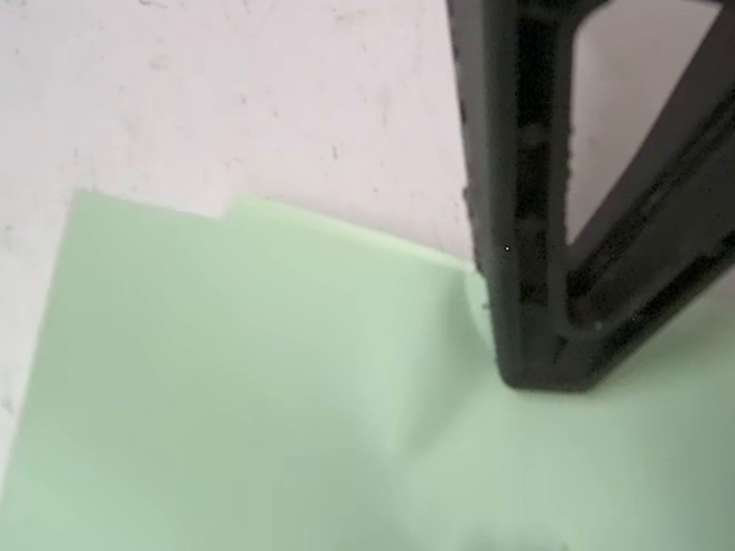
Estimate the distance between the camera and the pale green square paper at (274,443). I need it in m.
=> 0.115 m
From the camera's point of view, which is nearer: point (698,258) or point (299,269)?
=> point (698,258)
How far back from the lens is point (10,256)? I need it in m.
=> 0.131 m
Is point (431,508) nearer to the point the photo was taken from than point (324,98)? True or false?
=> true
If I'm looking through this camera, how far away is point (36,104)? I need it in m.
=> 0.144 m
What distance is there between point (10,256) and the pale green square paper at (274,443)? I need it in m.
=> 0.053 m
